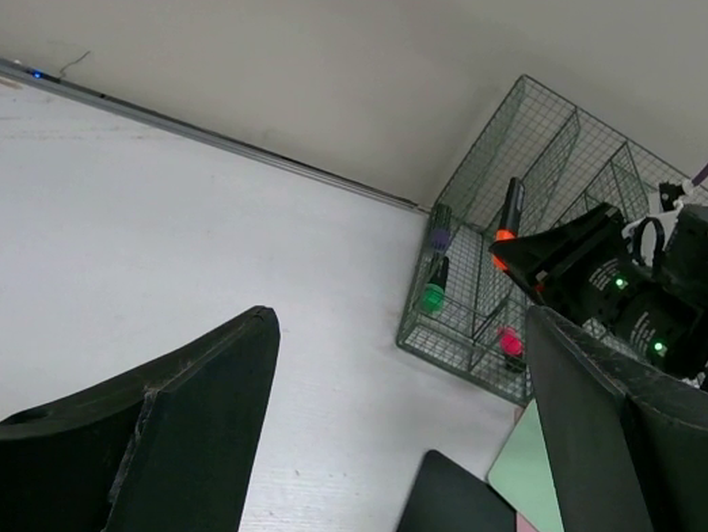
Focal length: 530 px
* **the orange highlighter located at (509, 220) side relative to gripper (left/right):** right
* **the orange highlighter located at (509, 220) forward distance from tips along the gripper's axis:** 11.6 inches
